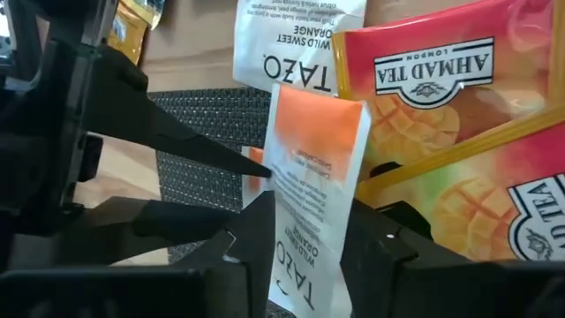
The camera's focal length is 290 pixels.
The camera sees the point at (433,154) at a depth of 9cm.
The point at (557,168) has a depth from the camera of 7cm.
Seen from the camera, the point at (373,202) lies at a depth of 11cm.
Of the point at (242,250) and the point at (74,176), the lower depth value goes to the point at (242,250).
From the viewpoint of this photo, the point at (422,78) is 9cm away.
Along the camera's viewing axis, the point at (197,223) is 12cm out.
